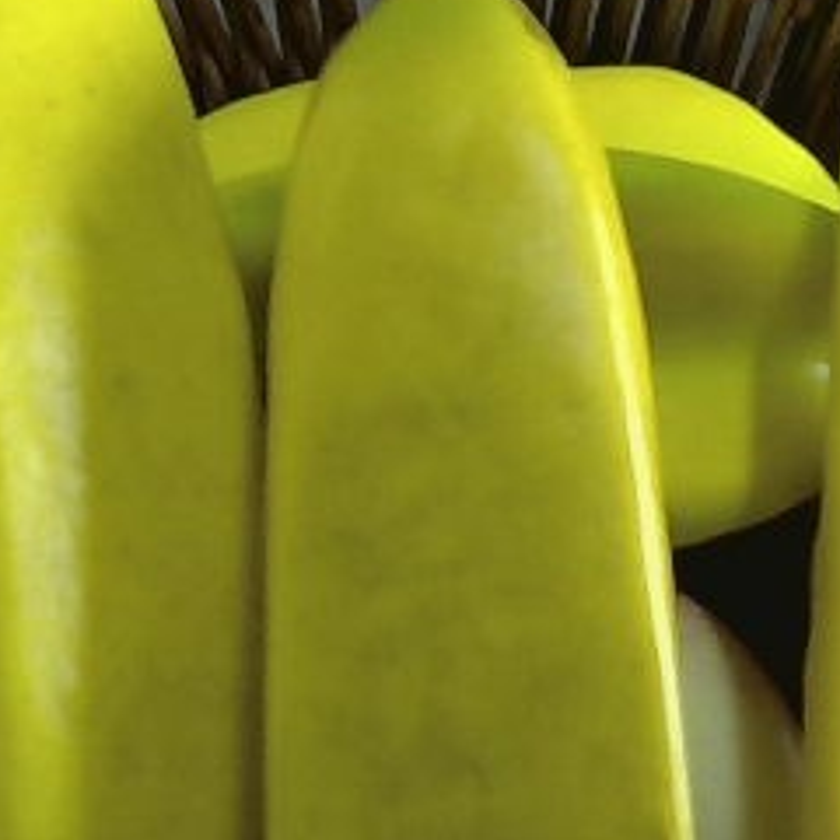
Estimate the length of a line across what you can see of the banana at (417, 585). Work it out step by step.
True span ≈ 3.6 cm
Opposite edges: (269, 597), (667, 565)
Span in the image = √((667 - 269)² + (597 - 565)²) = 399 px
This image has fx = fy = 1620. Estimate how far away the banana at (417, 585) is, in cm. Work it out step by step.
Distance from the camera = focal length × true span / span in the image = 1620 × 3.6 / 399 = 14.6 cm
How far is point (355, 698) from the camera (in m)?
0.14
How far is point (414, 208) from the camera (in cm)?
14.8
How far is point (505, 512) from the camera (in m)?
0.14
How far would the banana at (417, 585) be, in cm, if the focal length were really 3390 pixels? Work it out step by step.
Distance from the camera = focal length × true span / span in the image = 3390 × 3.6 / 399 = 30.6 cm
